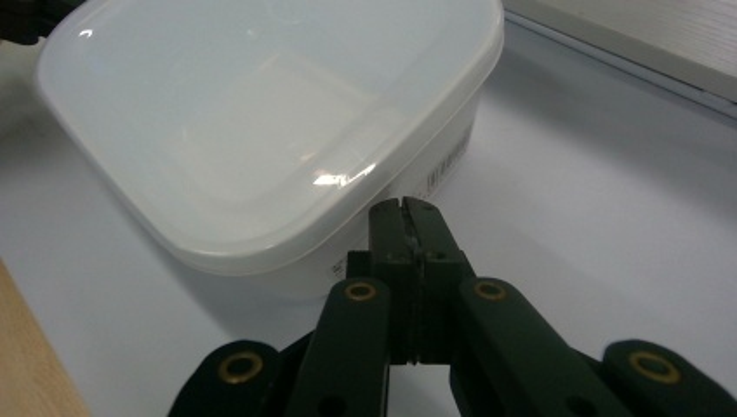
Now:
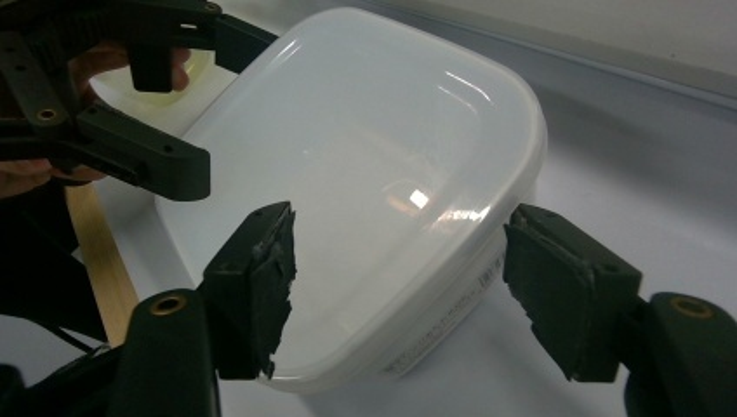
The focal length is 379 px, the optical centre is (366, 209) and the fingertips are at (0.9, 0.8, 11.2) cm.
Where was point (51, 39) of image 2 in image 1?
out of view
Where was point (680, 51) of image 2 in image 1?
[589, 9]
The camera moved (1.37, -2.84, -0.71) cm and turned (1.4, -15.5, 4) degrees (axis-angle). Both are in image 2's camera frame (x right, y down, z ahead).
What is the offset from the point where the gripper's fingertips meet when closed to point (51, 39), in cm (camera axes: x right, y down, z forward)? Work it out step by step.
Same point in image 1: out of view, so can't triangulate
Estimated depth ≈ 13.9 cm
Right of the camera ≈ -11.7 cm
Down from the camera ≈ -6.3 cm
From the fingertips = (right, down, depth) - fingertips = (-11.7, -6.3, 13.9) - (0.9, 0.8, 11.2) = (-12.6, -7.1, 2.7) cm
Between the fingers? no
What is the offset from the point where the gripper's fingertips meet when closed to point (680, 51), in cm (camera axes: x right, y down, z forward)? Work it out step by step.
Same point in image 1: (589, 9)
Lens distortion: small
Corrected for the turn = (589, 9) rotated by (-1.4, 15.5, -4) degrees = (733, -46)
Disparity in y = -46 - 51 = -97 px
Pixels from centre = -46 - 209 = -255 px
Depth = (focal length × move down - pixels from centre × move ahead) / disparity = (379 × (-2.84) - (-255) × (-0.71)) / (-97) = (-1076.36 - 181.05) / (-97) = -1257.41 / (-97) = 13.0 cm
Right of the camera ≈ 10.9 cm
Down from the camera ≈ -5.5 cm
From the fingertips = (right, down, depth) - fingertips = (10.9, -5.5, 13.0) - (0.9, 0.8, 11.2) = (10.0, -6.3, 1.8) cm
Between the fingers? no
